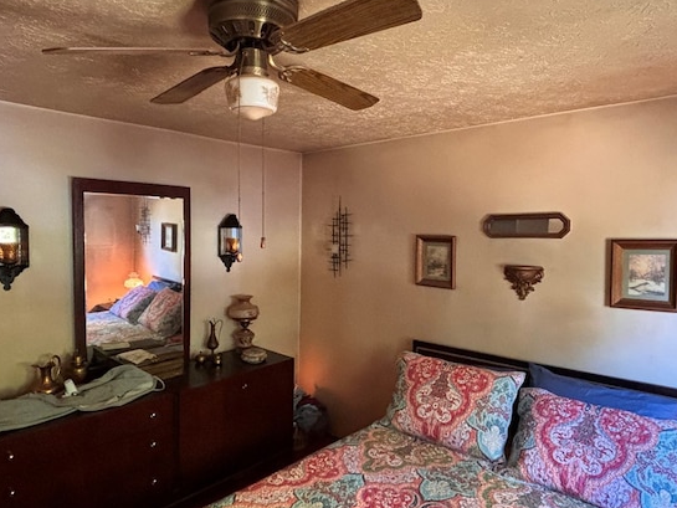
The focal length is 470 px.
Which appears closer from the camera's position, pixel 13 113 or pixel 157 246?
pixel 13 113

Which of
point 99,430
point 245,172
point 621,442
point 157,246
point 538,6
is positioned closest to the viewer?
point 538,6

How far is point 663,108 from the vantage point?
87.3 inches

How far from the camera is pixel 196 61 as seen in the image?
5.73ft

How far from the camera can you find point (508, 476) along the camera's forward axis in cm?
209

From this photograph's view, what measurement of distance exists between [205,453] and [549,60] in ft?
8.85

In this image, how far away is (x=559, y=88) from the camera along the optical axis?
2104 mm

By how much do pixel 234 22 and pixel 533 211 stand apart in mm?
1983

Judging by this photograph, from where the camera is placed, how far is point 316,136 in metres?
3.11

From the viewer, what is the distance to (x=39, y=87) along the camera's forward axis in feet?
6.92

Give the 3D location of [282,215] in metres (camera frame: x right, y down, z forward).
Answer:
(-0.45, -0.31, 3.74)

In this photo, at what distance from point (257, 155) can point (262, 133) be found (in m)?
0.48

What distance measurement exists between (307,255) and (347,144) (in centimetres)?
95

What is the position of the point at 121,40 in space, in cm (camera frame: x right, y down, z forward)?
(-72, -70, 155)

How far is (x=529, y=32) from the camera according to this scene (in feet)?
4.93

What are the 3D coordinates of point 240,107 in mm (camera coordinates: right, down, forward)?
(-262, -391, 1253)

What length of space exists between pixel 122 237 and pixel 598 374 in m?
2.76

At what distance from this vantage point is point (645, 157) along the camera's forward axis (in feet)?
7.43

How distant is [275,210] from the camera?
369 cm

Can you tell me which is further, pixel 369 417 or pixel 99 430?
pixel 369 417

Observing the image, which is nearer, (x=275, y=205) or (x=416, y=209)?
(x=416, y=209)

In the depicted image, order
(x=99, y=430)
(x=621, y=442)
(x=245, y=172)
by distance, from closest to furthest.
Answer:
(x=621, y=442) → (x=99, y=430) → (x=245, y=172)

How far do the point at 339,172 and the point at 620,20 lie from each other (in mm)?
2283
